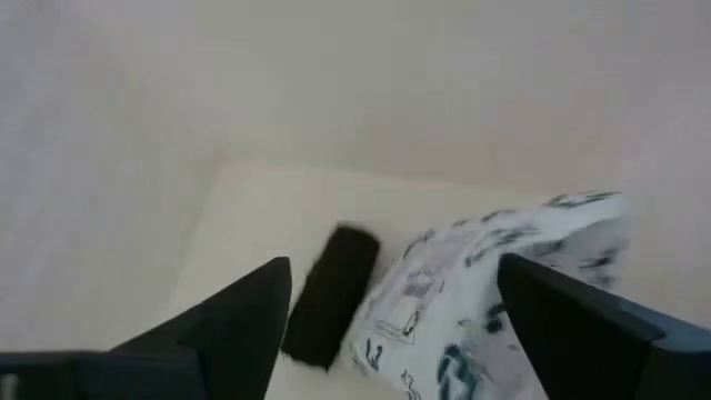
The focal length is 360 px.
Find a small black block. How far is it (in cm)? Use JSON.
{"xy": [331, 295], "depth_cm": 28.3}
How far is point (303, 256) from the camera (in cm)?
32.3
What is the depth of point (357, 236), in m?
0.30
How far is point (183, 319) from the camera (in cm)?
6.9
